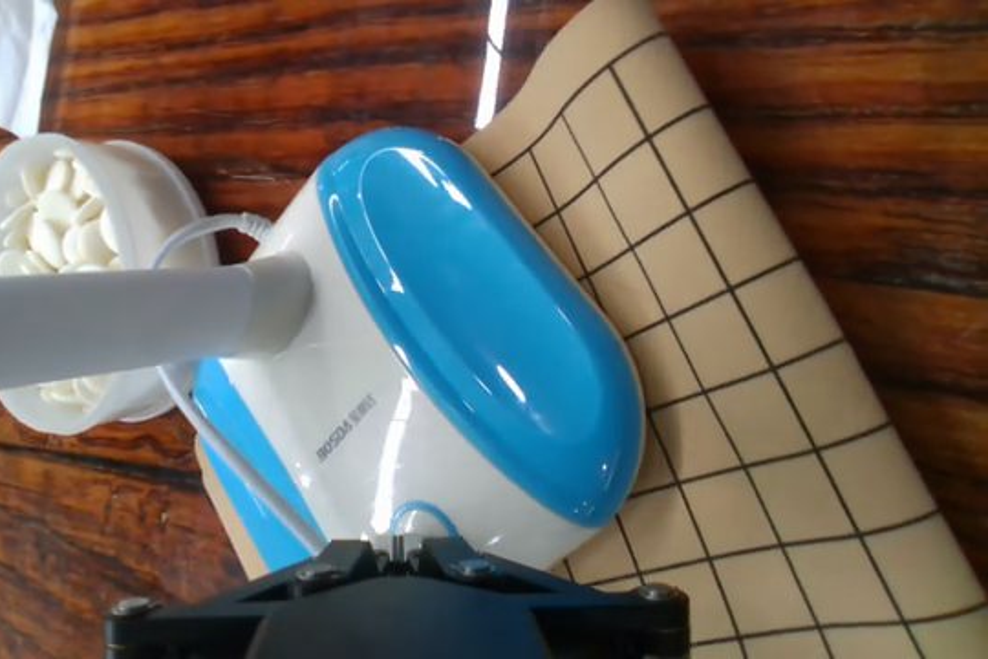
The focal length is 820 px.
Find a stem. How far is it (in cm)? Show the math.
Pixel: (55, 330)
Endpoints: (59, 275), (69, 377)
Apparent span = sqrt((69 - 59)^2 + (377 - 275)^2) = 102 px
Actual span ≈ 2.9 cm
Distance from the camera = focal length * actual span / apparent span = 820 * 2.9 / 102 = 23.3 cm
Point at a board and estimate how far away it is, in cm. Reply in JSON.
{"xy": [732, 330], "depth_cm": 21.8}
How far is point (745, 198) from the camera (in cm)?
21.1
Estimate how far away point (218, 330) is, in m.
0.269
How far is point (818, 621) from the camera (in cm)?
21.9
